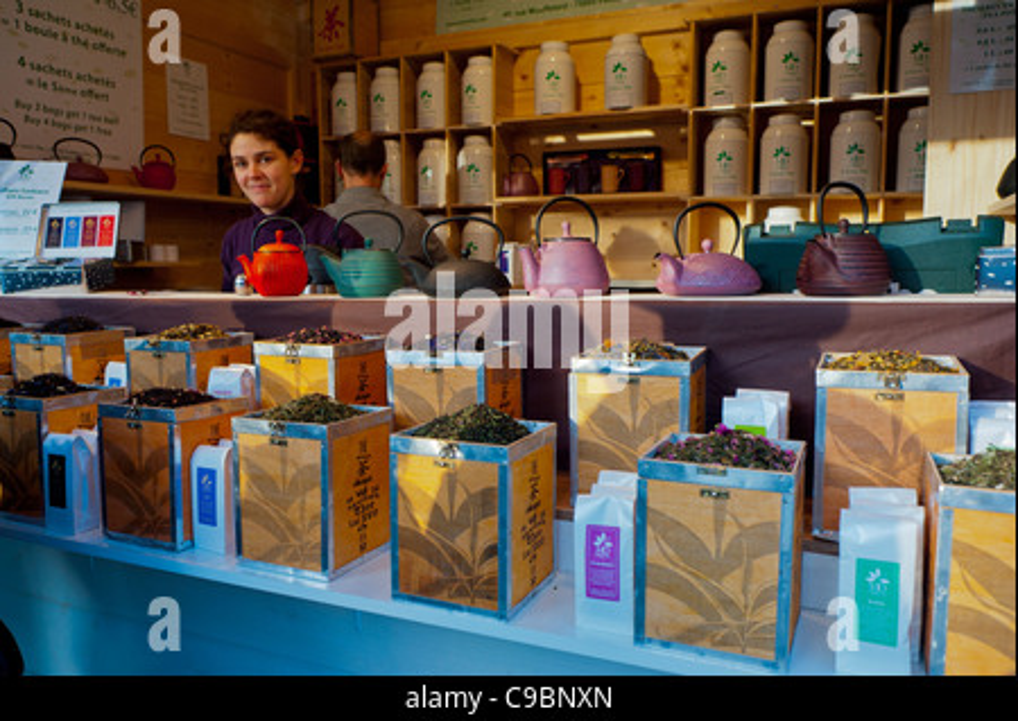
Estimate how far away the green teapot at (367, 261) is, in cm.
185.6
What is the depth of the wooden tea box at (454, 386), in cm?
149.4
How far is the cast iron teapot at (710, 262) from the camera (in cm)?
160.5
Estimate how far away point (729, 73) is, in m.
3.61
